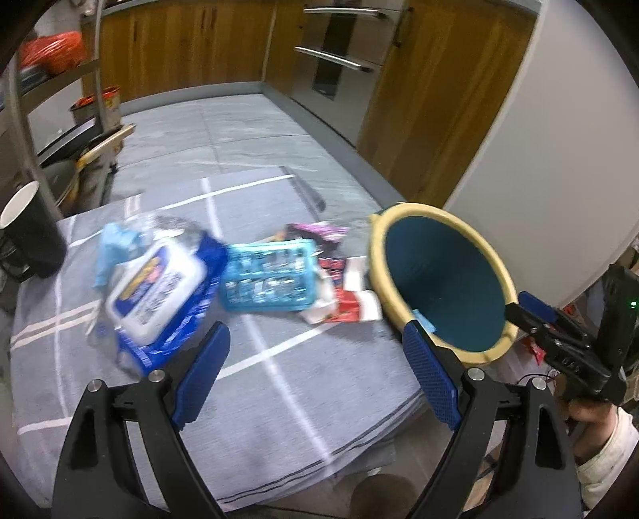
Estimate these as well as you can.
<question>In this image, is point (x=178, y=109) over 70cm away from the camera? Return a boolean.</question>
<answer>true</answer>
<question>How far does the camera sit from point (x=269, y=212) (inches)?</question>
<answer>13.0in</answer>
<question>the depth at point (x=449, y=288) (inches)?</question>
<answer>16.7in</answer>
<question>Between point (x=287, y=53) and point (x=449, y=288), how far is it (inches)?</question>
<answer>52.2in</answer>
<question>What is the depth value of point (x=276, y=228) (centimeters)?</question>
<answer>31.4cm</answer>
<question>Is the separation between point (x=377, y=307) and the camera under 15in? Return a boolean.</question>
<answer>true</answer>
